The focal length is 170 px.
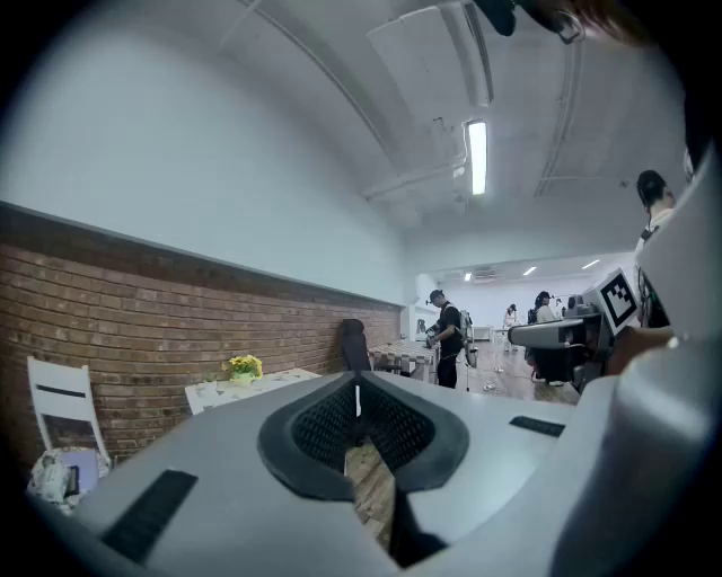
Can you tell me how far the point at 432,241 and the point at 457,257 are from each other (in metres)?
0.595

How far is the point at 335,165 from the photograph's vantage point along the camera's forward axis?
1.620 metres

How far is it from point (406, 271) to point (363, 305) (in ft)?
5.433

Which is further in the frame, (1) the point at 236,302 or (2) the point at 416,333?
(2) the point at 416,333

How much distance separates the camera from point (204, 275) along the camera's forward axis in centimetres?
74.2

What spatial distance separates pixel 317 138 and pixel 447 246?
2838mm

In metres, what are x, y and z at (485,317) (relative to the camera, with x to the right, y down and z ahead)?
(4.087, 0.876, 4.599)

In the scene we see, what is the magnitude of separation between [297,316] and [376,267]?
4.325ft

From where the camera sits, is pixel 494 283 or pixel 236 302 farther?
pixel 494 283

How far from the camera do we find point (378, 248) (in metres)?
2.363

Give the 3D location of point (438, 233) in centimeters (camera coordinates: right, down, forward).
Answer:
(165.9, -114.3, 317.1)

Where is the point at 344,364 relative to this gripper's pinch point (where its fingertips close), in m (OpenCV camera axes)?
(-0.138, 0.750, 1.616)

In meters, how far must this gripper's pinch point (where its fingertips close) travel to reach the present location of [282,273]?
1.070

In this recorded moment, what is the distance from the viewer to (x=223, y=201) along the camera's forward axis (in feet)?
2.350

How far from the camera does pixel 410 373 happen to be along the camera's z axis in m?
3.119

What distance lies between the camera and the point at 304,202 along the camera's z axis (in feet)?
4.028

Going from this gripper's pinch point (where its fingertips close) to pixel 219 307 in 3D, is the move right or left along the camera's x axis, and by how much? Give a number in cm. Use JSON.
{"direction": "left", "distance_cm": 78.2}

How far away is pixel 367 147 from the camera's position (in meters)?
1.667

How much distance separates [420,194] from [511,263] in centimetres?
208.2

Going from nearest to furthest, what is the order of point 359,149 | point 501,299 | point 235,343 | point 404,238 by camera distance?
point 235,343, point 359,149, point 404,238, point 501,299

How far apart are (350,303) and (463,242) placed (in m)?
2.565

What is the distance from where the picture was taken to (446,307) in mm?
2129

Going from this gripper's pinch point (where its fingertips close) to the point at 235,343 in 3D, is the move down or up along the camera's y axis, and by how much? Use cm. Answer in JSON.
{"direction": "down", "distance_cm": 26.4}

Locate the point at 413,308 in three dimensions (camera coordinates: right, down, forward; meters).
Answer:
(1.185, 0.389, 3.437)

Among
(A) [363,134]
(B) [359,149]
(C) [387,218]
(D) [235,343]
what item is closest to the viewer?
(D) [235,343]

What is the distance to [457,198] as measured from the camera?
2178 mm
